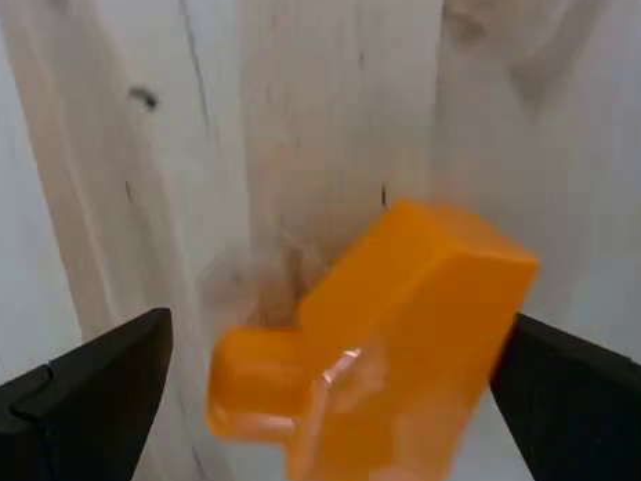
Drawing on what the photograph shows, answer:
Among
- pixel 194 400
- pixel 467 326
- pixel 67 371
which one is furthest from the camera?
pixel 194 400

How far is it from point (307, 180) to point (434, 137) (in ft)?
0.105

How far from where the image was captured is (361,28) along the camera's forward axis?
0.317 ft

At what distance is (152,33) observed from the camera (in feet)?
0.295

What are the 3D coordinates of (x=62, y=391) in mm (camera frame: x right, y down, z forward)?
(-38, 22, 62)

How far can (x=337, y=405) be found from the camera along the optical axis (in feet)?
0.311

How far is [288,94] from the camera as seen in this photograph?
99 millimetres

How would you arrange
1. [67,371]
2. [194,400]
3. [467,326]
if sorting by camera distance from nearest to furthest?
[67,371] < [467,326] < [194,400]

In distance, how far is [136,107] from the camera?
95 millimetres

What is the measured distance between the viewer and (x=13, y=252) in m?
0.102

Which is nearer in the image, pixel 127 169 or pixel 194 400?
pixel 127 169

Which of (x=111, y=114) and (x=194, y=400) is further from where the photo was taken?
(x=194, y=400)

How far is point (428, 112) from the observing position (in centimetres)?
10.7

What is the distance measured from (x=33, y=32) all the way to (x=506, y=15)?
0.327 ft

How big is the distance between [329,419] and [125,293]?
0.196ft

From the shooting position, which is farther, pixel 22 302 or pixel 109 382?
pixel 22 302

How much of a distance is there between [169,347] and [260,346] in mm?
21

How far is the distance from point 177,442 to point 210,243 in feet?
0.223

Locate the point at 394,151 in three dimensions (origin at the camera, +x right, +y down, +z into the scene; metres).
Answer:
(0.017, -0.021, 0.109)

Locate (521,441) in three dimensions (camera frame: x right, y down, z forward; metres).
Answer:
(0.041, 0.041, 0.093)

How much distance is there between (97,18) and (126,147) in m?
0.026

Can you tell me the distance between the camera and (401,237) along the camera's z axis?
9.7cm

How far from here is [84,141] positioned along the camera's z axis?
96 millimetres
